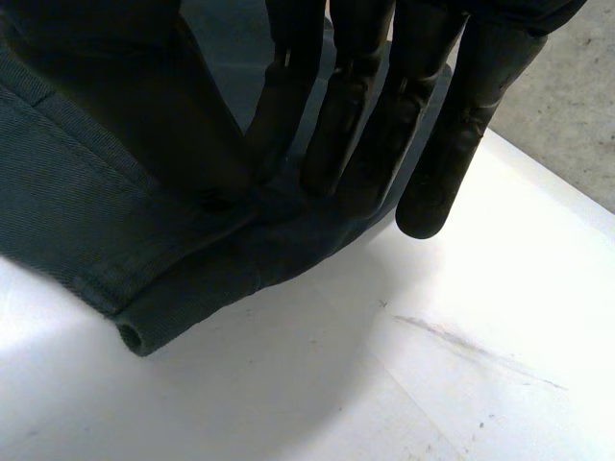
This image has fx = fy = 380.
Work out how far the surface at (158,393) is from the camera's viewpoint. (in centimeters)
Answer:
9.0
I need the actual distance from the surface at (363,356) to the surface at (570,111), not the on-screen one. (in centimeters)
Answer:
55.9
How far from the camera would you say the surface at (103,419) is? (in centimeters)
Answer:
8.3
